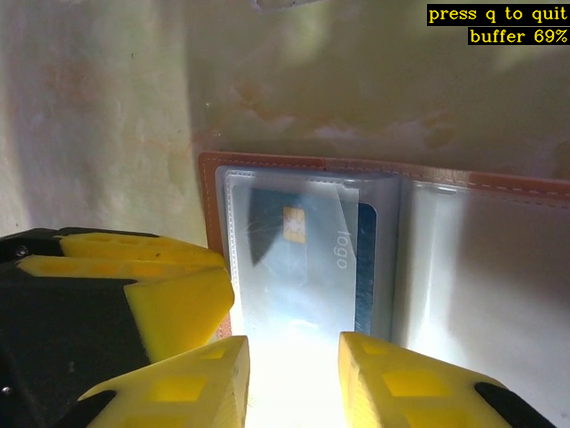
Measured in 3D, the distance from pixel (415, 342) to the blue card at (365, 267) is 3 centimetres.
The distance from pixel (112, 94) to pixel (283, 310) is 14 centimetres.
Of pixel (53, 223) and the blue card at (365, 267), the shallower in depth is the blue card at (365, 267).
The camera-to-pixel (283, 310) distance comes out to 12 centimetres.
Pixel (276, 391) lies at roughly 14 centimetres from the camera.
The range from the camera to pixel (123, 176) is 19 centimetres.
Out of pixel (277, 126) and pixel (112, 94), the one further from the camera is pixel (112, 94).
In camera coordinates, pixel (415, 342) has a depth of 11 centimetres.
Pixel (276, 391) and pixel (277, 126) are 10 centimetres apart.
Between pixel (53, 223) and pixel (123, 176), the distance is 13 centimetres.
